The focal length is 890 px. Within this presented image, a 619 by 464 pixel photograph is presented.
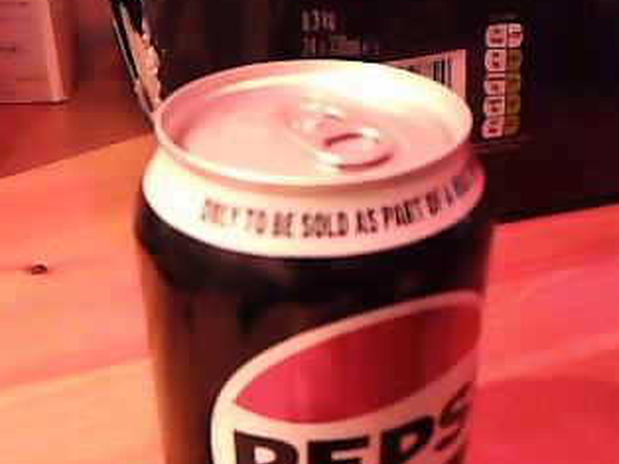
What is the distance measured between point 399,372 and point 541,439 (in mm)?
120

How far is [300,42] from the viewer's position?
301mm

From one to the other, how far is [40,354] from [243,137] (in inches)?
6.51

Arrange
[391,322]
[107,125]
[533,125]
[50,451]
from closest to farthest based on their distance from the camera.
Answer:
[391,322], [50,451], [533,125], [107,125]

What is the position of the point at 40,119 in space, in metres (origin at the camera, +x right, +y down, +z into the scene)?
(-0.136, -0.056, 0.458)

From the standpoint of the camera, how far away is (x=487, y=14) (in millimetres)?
319

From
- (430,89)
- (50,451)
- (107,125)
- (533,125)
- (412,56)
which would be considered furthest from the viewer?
(107,125)

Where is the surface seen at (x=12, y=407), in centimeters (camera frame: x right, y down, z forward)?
(-8.8, 5.2, 26.3)

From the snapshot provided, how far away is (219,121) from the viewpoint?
154 mm

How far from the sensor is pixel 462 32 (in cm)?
31.8

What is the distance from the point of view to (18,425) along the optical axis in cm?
25.5

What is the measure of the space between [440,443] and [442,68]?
0.19 metres

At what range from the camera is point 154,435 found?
0.824 ft

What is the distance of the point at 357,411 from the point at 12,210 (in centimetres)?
26.5

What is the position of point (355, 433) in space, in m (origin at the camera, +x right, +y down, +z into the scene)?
(0.008, 0.034, 0.148)

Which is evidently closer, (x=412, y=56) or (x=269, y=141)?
(x=269, y=141)

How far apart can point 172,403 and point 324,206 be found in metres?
0.05

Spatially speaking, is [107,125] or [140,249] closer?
[140,249]

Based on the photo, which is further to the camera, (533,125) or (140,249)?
(533,125)

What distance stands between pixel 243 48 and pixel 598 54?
5.29 inches

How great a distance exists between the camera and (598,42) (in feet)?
1.11

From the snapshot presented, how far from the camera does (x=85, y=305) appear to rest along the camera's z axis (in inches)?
12.26

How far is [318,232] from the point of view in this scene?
0.440ft
